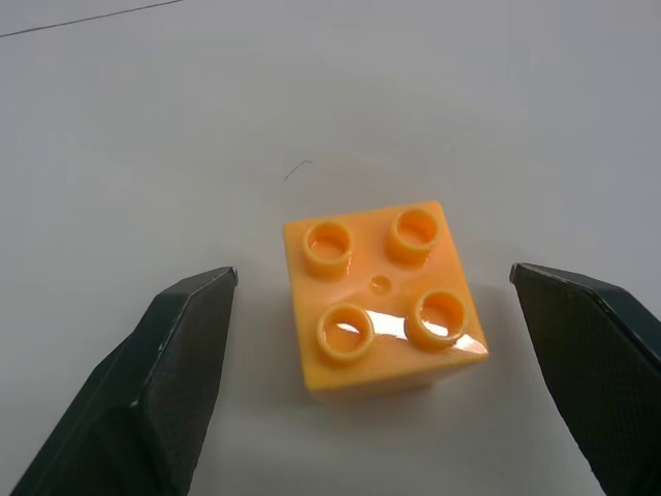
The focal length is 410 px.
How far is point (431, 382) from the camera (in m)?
0.086
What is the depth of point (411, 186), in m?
0.120
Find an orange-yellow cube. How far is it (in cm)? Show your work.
Pixel: (379, 296)
Opposite edges: (294, 312), (467, 287)
Apparent size = √((467 − 294)² + (312 − 287)²) = 175 px
Real size ≈ 3.4 cm
Depth = focal length × real size / apparent size = 410 × 3.4 / 175 = 8.0 cm
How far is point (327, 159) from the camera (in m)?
0.125
